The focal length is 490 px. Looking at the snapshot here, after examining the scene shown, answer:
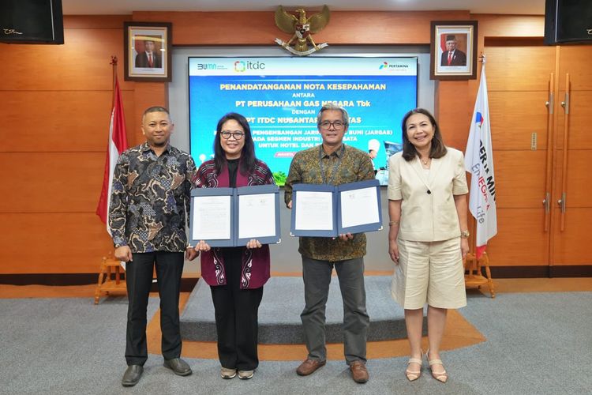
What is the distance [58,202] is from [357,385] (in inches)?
139

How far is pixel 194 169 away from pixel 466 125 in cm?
291

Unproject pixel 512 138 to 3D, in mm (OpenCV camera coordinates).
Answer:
(2141, -581, 4844)

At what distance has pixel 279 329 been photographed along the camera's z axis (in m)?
3.28

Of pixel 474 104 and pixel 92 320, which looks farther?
pixel 474 104

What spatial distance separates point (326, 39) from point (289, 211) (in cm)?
163

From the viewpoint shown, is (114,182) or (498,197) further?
(498,197)

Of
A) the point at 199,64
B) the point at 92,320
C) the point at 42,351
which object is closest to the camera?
the point at 42,351

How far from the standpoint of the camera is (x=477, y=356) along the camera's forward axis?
3.02 m

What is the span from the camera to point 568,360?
2.94m

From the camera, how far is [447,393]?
8.29 ft

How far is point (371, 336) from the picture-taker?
3326 millimetres

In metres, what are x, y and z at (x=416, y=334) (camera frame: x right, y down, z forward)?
(0.67, 0.76, 2.71)

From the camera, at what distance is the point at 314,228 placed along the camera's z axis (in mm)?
2490

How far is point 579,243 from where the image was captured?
495 centimetres

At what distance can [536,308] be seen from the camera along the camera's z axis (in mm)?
3984

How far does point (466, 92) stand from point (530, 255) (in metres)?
1.80

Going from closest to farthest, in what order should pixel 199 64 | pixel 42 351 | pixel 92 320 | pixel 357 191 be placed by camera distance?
pixel 357 191, pixel 42 351, pixel 92 320, pixel 199 64

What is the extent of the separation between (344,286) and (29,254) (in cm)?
357

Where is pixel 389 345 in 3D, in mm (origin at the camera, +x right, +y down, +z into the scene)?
(622, 985, 3262)

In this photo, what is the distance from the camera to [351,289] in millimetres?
2637

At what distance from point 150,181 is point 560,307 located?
134 inches

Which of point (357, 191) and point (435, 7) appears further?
point (435, 7)
